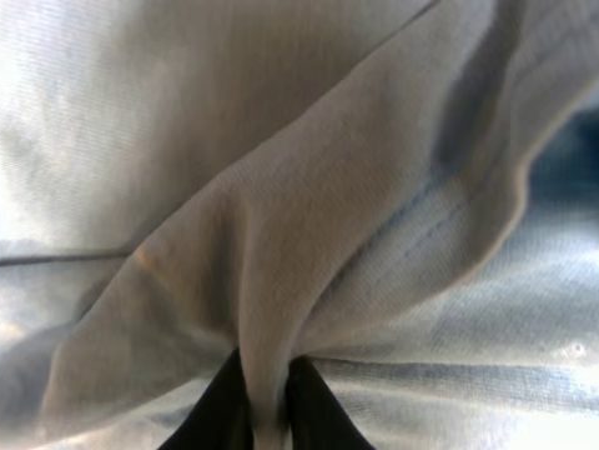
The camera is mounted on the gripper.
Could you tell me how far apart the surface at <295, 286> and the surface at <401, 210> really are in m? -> 0.027 m
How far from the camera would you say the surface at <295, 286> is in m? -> 0.086 m
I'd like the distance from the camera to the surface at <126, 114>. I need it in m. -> 0.083 m
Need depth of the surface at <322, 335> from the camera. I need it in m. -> 0.092 m
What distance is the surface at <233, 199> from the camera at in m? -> 0.085 m
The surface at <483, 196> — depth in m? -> 0.082 m
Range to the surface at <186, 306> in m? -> 0.093 m
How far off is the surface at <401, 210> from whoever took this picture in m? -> 0.084 m
